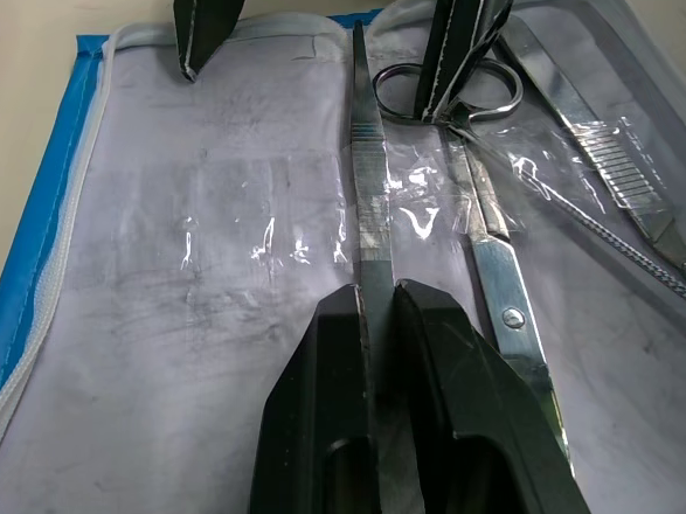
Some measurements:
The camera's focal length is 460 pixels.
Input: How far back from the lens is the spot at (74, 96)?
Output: 5.5 inches
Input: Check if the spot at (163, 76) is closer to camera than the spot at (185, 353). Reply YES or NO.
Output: NO
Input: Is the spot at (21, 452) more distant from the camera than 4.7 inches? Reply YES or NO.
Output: NO
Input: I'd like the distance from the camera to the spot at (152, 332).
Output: 3.9 inches
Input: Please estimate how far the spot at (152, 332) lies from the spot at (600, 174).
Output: 4.6 inches
